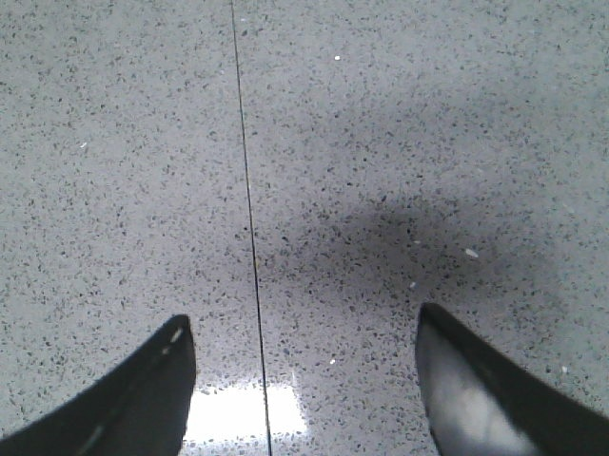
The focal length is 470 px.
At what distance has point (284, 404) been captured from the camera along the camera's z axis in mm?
258

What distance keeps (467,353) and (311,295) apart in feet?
0.595

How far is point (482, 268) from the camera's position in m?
0.267

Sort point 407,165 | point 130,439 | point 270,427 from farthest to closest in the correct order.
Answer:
1. point 407,165
2. point 270,427
3. point 130,439

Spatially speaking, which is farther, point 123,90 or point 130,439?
point 123,90

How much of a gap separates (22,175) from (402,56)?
23.9 centimetres

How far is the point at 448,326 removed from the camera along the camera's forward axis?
0.100 meters

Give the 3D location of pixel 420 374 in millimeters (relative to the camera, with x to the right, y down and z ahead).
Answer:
(28, 38, 113)

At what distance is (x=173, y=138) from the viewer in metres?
0.283

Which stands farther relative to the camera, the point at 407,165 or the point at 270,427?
the point at 407,165

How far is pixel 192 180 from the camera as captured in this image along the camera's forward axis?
278 mm

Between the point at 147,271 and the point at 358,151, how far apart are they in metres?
0.142

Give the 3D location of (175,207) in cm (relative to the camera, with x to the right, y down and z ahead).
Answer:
(-7.4, -0.6, 27.6)

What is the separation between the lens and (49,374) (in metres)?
0.263

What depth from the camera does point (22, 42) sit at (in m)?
0.294

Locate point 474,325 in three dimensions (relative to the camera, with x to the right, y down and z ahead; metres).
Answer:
(0.096, 0.060, 0.262)

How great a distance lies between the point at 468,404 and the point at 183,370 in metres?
0.057

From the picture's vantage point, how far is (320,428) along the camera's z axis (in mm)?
256

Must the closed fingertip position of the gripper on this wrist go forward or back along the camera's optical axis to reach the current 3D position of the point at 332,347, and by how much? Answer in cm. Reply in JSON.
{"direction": "forward", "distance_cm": 14.6}

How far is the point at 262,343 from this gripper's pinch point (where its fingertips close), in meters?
0.155

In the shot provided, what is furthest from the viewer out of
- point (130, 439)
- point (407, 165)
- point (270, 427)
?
point (407, 165)

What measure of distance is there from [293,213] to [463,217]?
9.9 cm

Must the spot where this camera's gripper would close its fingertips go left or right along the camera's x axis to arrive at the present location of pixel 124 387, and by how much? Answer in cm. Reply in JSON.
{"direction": "left", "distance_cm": 3.3}

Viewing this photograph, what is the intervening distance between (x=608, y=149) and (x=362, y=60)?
0.504 feet

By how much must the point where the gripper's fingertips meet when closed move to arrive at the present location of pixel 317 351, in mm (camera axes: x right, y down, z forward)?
(6, 43, 145)

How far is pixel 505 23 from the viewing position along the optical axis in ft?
0.951

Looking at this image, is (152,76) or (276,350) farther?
(152,76)
